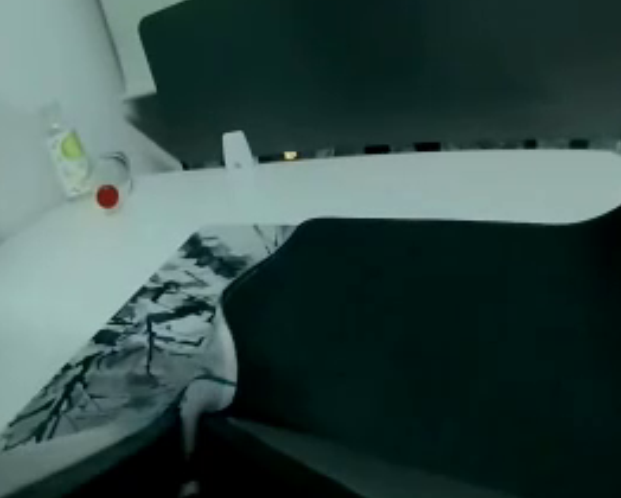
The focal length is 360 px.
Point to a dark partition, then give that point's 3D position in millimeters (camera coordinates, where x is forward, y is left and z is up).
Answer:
(432,48), at (393, -150, 224)

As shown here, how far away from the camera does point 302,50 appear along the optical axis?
1.377ft

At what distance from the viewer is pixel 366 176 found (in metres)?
0.432

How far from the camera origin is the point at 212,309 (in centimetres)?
25.3

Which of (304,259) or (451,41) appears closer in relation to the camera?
(304,259)

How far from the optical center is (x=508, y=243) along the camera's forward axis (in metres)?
0.241

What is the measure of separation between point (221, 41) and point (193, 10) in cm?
5.8

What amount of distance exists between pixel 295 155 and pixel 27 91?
48.8cm

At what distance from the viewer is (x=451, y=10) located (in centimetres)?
36.6

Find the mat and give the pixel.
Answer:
(503, 380)

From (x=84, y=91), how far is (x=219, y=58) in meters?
0.373

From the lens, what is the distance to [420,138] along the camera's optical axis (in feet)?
1.495

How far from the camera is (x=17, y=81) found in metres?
0.444

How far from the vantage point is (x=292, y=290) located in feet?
0.773

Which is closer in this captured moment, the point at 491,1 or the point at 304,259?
the point at 304,259

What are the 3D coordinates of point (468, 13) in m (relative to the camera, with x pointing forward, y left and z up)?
(0.364, -0.189, 0.252)

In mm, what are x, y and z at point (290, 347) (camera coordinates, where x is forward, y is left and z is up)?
(193, 10, -53)

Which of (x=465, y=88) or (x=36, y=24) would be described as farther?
(x=36, y=24)

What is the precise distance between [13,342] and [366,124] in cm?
46.1
